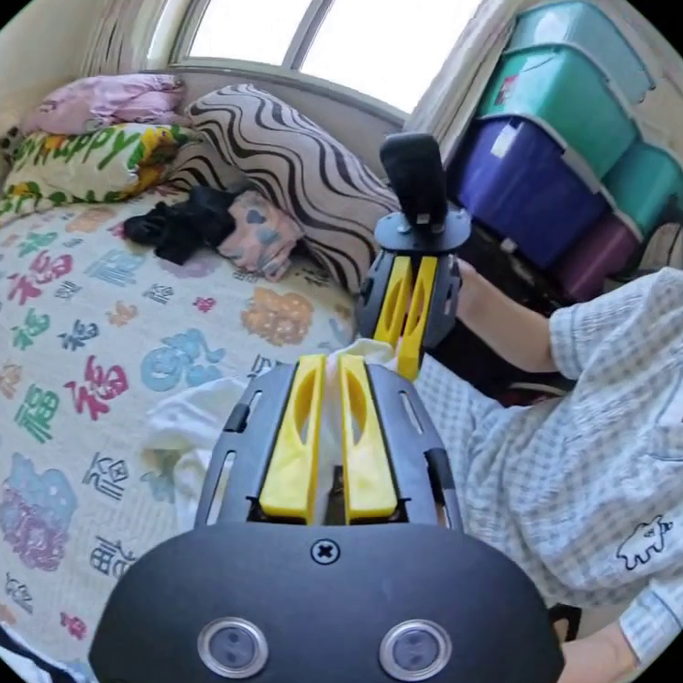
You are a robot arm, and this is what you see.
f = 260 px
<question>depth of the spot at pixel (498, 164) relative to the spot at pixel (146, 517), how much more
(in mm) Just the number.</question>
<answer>306</answer>
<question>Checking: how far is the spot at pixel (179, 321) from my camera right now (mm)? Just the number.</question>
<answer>541</answer>
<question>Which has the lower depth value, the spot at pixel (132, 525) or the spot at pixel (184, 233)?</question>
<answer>spot at pixel (132, 525)</answer>
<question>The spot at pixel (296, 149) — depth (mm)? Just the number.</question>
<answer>726</answer>
